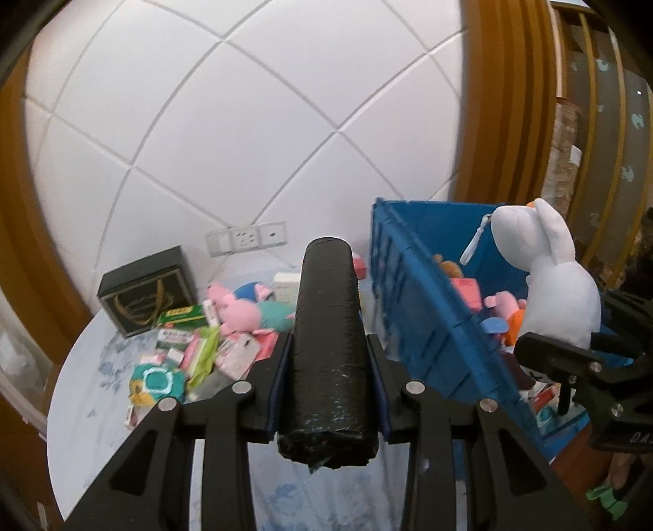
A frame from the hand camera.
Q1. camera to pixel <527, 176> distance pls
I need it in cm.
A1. 68.5 cm

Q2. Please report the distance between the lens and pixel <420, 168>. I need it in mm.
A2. 755 mm

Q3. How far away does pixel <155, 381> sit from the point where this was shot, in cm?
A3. 42.6 cm

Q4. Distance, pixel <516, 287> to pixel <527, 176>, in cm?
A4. 53.0 cm

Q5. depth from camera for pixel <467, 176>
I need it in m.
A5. 0.699 m

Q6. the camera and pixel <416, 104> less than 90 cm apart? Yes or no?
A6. yes

